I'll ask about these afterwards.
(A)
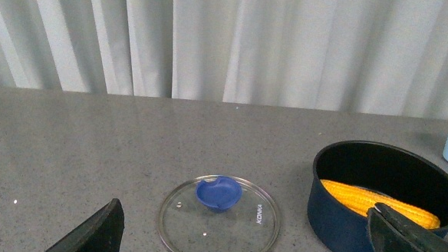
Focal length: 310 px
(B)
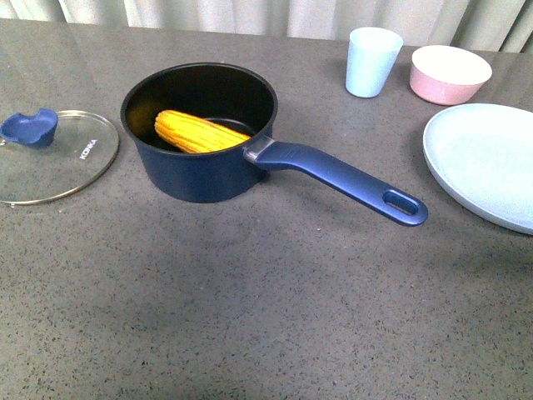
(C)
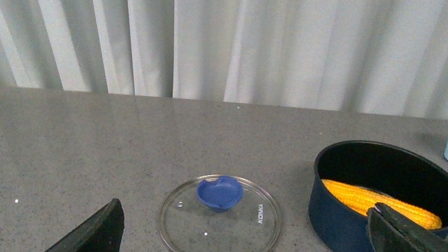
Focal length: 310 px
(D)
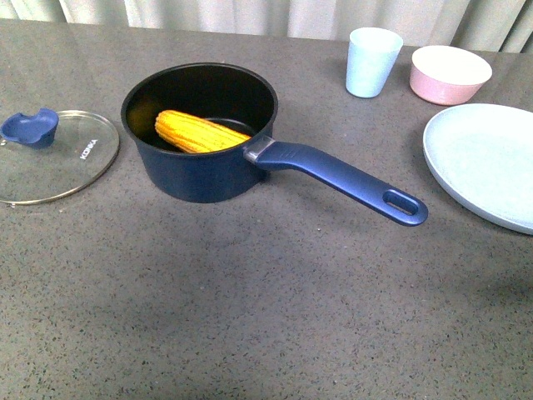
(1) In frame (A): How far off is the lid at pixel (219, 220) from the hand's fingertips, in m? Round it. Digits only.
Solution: 0.33
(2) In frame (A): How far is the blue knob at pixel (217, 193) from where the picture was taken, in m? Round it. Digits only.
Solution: 0.40
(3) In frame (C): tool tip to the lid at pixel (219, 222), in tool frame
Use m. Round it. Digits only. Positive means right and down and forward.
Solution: 0.00, 0.23, 0.23
